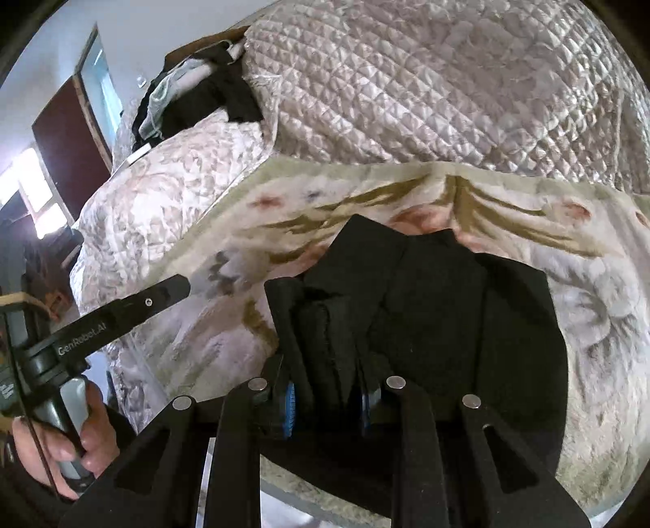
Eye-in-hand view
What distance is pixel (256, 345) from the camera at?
The distance from the camera to pixel (256, 345) is 20.5 centimeters.
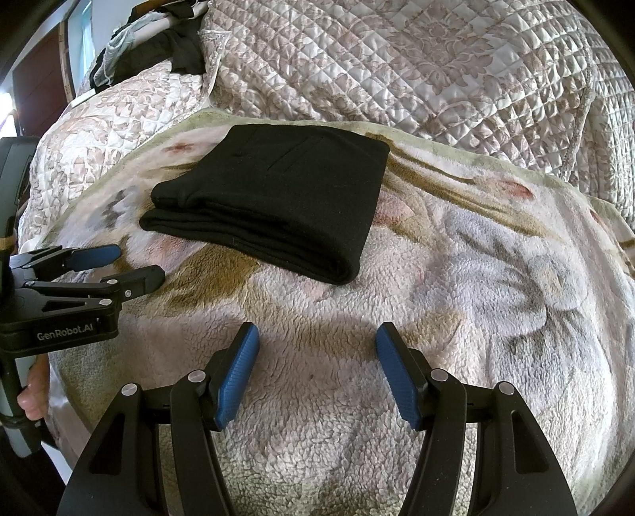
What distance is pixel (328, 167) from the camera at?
The distance from the camera to pixel (328, 167) is 18.3 centimeters.
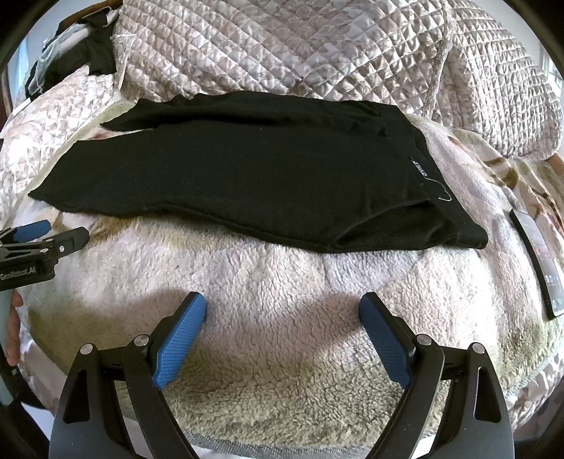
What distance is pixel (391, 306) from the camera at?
The distance from the camera to pixel (391, 306) is 11.0 centimeters.
